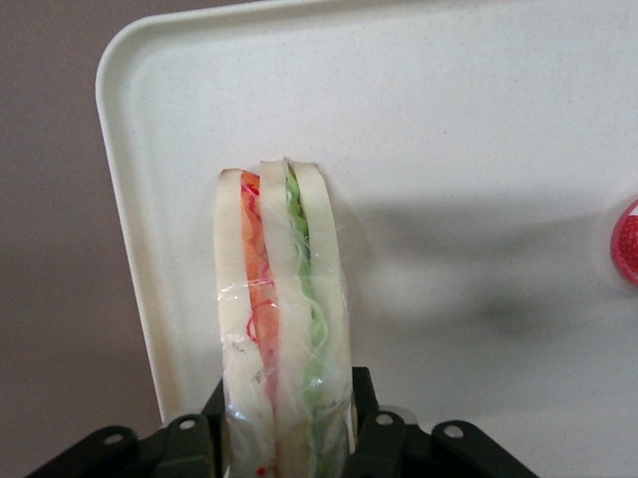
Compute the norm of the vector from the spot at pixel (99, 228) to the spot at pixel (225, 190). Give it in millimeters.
99 millimetres

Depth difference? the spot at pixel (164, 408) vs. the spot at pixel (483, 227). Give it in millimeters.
28 millimetres

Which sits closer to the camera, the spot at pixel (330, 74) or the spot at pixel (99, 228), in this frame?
the spot at pixel (330, 74)

